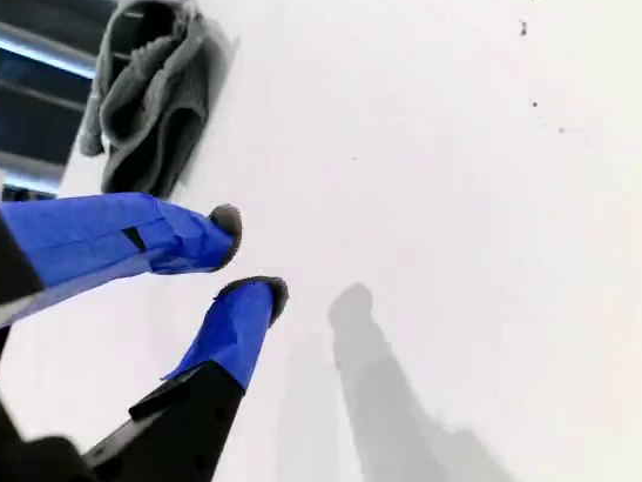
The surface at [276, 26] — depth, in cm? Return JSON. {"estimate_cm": 24.6}
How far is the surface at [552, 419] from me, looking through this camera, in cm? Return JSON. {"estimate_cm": 10.8}
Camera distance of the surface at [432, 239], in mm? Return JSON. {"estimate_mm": 143}
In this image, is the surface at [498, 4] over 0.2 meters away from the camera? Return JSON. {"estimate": false}
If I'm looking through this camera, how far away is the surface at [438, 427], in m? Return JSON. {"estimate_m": 0.128}
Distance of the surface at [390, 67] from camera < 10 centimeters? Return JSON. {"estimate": false}
